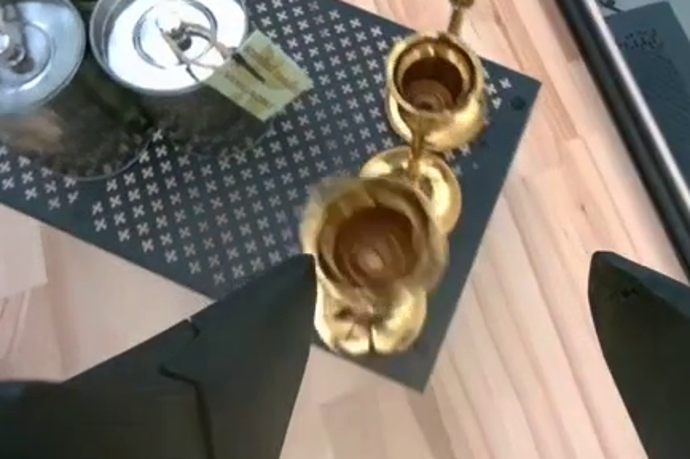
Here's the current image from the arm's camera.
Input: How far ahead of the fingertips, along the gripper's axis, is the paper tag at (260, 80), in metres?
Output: The forward distance from the fingertips along the gripper's pointing direction to the paper tag at (260, 80) is 0.160m.
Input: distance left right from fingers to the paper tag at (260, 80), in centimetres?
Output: The off-center distance of the paper tag at (260, 80) from the gripper centerline is 8.3cm left.
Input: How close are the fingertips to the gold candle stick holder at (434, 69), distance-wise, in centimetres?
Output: Measured from the fingertips, the gold candle stick holder at (434, 69) is 9.8cm away.
